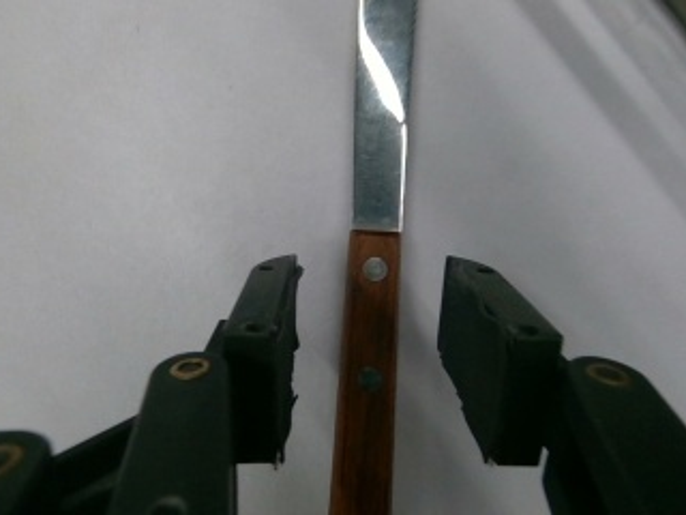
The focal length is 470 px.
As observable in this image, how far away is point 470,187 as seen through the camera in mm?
125

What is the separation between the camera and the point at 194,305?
12.1 centimetres

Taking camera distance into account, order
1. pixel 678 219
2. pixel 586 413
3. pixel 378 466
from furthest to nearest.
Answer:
pixel 678 219 > pixel 378 466 > pixel 586 413

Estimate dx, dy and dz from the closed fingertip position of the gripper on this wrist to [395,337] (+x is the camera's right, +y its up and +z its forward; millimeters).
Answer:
(9, -14, 4)

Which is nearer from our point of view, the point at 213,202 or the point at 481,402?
the point at 481,402

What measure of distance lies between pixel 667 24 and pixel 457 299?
10.4cm

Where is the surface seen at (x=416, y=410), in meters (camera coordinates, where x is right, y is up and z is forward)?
(0.020, -0.041, 0.126)

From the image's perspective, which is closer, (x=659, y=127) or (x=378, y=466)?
(x=378, y=466)

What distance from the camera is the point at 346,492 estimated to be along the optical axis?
11.0 cm

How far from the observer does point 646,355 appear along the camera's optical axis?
126 mm

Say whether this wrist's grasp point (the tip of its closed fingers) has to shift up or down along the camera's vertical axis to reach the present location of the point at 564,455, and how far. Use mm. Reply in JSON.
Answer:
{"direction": "down", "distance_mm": 21}

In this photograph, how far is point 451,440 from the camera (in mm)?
126

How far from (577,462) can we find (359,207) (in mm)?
76

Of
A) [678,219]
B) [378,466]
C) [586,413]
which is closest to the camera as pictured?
[586,413]

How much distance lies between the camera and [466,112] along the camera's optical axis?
0.126m

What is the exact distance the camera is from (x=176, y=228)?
0.398 ft

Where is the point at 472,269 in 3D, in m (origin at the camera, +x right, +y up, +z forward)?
(0.025, -0.002, 0.091)

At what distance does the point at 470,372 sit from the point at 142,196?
92mm

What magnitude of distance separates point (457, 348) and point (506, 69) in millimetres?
80

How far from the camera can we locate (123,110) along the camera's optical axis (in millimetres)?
120

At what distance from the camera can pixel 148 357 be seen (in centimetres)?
12.1

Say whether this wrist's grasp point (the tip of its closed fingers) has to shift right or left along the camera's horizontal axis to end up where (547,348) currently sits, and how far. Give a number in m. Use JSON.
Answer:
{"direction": "right", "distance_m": 0.026}

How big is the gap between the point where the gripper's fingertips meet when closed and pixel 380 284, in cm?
0.7

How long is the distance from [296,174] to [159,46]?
0.164 ft

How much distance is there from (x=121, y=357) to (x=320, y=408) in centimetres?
5.4

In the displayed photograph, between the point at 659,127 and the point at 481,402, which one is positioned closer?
the point at 481,402

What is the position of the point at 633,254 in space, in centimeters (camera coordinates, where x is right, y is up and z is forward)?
(7.7, 0.1, 12.7)
